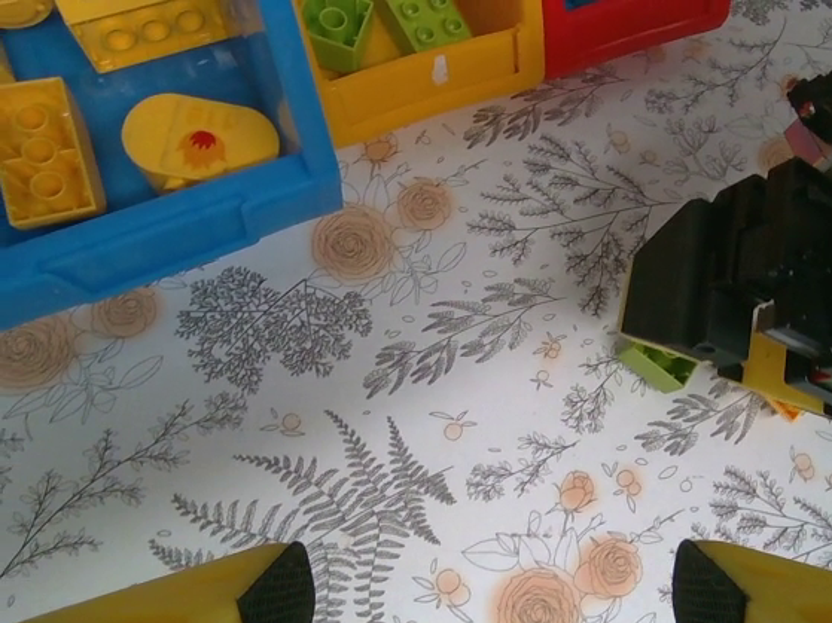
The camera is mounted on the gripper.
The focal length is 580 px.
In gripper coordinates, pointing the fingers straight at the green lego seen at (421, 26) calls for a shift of 3.3 cm left and 9.6 cm up.
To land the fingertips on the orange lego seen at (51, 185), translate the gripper 18.3 cm left, 3.2 cm up and 17.8 cm forward.
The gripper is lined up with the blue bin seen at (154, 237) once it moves 12.5 cm left and 1.8 cm up.
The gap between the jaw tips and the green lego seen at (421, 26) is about 28.4 cm.
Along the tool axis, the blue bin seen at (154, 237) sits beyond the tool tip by 14.4 cm.
